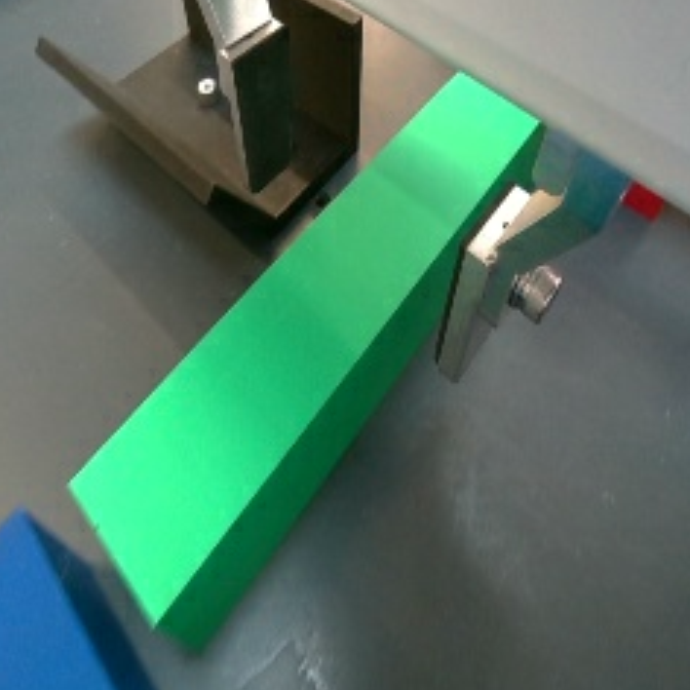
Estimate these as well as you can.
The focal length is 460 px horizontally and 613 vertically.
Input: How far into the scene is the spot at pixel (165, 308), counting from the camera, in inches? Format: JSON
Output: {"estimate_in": 7.0}
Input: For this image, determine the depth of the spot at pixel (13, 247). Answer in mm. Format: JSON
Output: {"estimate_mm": 193}
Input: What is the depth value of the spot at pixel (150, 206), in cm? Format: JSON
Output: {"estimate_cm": 20.4}
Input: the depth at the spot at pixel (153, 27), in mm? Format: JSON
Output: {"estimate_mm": 271}
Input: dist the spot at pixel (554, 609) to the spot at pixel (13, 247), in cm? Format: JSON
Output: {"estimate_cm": 23.2}
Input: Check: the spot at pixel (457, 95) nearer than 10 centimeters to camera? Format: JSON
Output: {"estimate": false}
